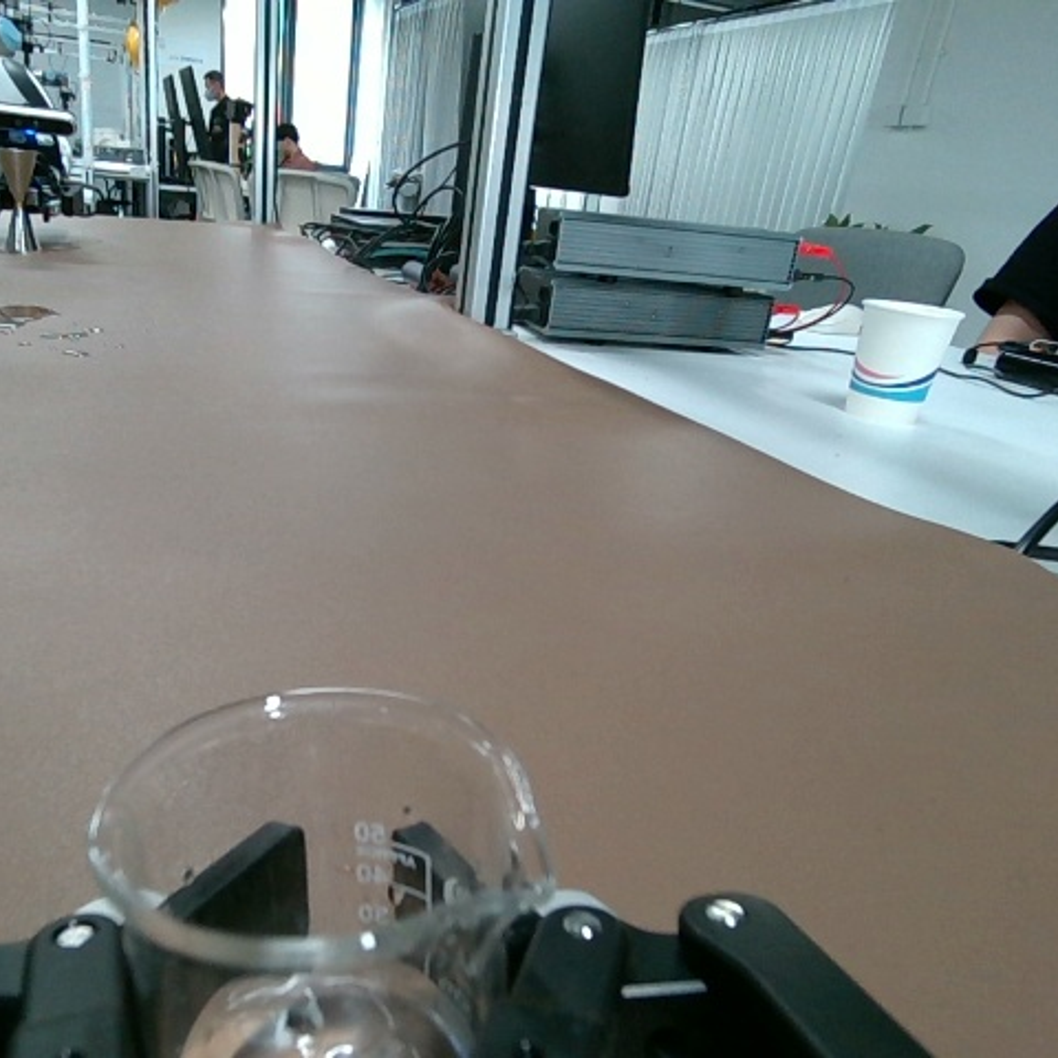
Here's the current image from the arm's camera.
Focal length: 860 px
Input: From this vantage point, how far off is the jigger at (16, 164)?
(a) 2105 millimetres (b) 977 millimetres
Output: (b) 977 millimetres
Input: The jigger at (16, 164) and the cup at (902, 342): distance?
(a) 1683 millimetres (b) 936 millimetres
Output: (b) 936 millimetres
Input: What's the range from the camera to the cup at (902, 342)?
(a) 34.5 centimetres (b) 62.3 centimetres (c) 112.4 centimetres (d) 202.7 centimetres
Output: (b) 62.3 centimetres
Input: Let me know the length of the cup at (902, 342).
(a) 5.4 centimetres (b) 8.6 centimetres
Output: (b) 8.6 centimetres
